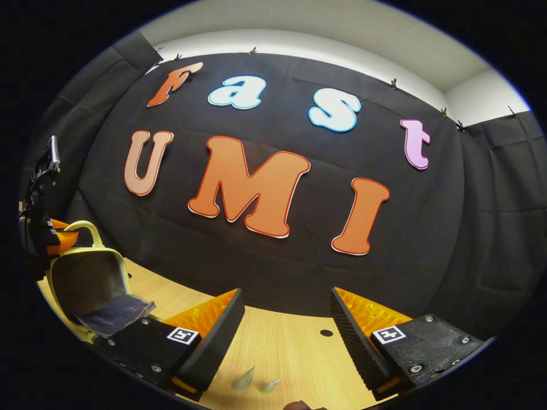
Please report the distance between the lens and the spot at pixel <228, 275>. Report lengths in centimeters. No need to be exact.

60 cm

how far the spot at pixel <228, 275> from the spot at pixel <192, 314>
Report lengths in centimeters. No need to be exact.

56 cm

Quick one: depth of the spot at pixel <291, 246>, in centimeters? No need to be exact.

58 cm

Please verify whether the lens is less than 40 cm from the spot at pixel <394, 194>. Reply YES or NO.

NO

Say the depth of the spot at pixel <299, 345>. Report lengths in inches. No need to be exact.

17 in

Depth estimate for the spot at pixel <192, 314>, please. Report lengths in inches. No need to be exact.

4 in

